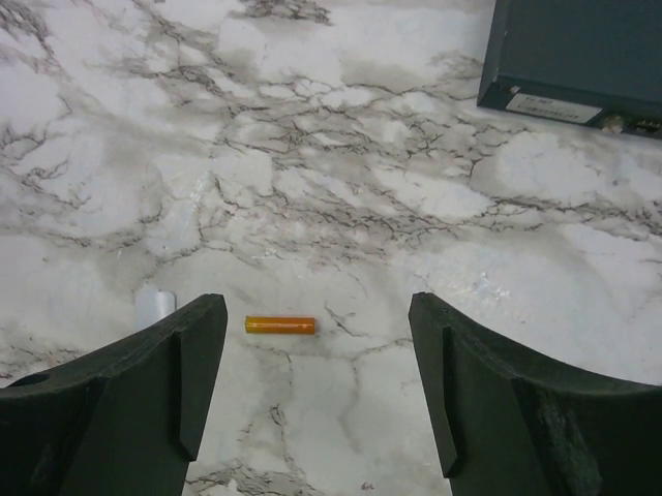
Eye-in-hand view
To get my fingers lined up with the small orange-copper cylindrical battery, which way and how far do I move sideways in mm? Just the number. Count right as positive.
-41
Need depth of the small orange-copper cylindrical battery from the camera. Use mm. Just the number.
249
